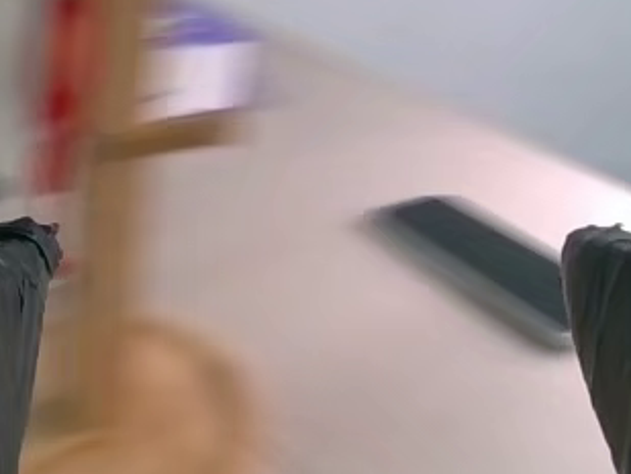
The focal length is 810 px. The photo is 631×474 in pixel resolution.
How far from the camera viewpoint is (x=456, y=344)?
41.4cm

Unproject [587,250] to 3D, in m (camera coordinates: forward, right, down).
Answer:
(0.100, 0.032, 0.001)

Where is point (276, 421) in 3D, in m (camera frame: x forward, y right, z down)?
(0.337, -0.017, 0.076)

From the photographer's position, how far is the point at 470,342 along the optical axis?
0.42 m

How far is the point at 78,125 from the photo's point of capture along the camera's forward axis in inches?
9.36

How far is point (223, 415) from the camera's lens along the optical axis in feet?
1.05

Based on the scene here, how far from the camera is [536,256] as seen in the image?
49.0cm

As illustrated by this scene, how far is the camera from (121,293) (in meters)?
0.27

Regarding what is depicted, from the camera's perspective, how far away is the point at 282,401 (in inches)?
13.73

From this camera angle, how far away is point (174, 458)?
11.65 inches

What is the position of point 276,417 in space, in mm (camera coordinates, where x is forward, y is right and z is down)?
(339, -17, 75)

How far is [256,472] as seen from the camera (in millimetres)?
312
